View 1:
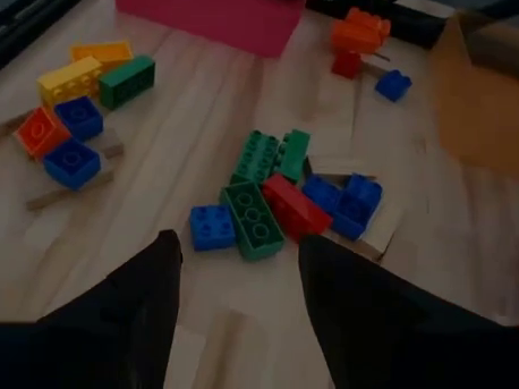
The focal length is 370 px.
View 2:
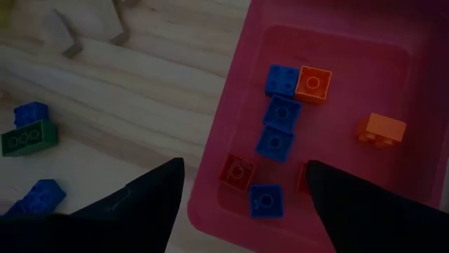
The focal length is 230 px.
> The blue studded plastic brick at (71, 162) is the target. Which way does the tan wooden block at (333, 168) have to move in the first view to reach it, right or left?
Left
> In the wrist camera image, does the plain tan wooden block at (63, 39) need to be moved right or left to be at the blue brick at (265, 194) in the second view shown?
Right
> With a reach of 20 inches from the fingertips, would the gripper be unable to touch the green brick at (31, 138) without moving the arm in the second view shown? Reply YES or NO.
NO
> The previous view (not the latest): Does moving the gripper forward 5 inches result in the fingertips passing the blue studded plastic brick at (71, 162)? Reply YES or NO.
NO
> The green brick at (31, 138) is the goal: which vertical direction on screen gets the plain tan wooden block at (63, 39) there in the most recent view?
Down
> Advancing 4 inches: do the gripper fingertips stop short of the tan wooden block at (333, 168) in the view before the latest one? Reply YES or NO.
YES
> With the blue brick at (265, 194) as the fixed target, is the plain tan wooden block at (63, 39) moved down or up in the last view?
Down
